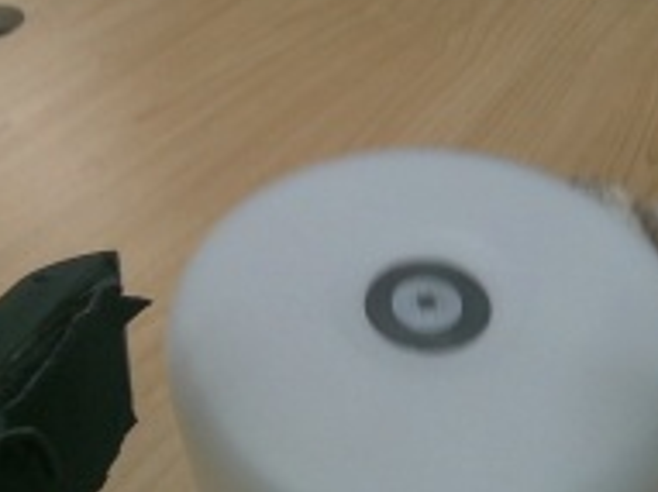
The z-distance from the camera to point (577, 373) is 10.7cm.
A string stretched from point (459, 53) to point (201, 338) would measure 33.6cm.
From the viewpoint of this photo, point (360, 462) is 9.8cm away.
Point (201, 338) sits 11.3cm from the camera.
